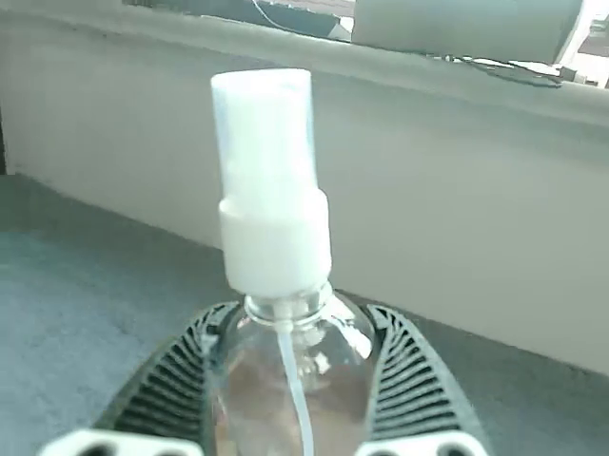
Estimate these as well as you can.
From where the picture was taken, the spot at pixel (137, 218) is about 0.614 meters away.
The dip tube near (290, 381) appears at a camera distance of 0.100 meters.
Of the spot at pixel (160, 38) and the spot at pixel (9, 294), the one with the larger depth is the spot at pixel (160, 38).
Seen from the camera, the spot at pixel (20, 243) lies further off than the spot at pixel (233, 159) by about 0.415 meters.
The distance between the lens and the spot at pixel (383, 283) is 0.500 meters.
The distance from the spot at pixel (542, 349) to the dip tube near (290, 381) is 0.440 meters.
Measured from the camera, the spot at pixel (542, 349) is 0.453 meters away.
